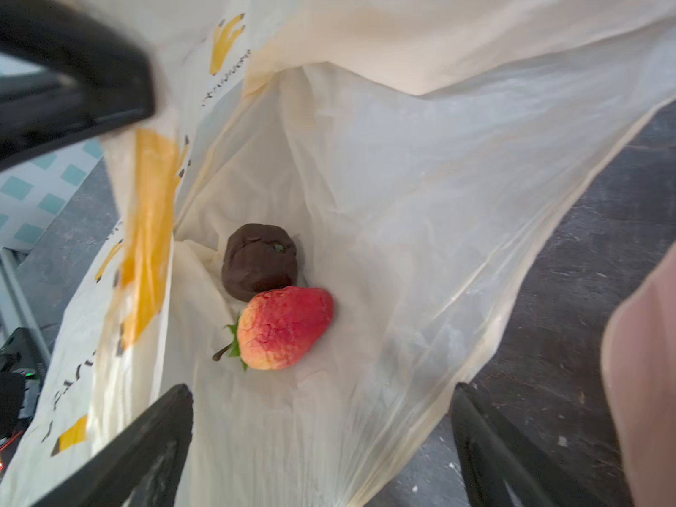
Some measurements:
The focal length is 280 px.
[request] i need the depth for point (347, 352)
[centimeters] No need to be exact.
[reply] 22 cm
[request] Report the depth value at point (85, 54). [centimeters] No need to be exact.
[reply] 6 cm
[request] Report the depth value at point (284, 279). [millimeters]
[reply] 222 mm
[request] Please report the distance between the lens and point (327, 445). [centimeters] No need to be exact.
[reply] 20 cm
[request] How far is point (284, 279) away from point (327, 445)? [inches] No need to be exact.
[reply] 4 in
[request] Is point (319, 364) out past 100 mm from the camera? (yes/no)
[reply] yes
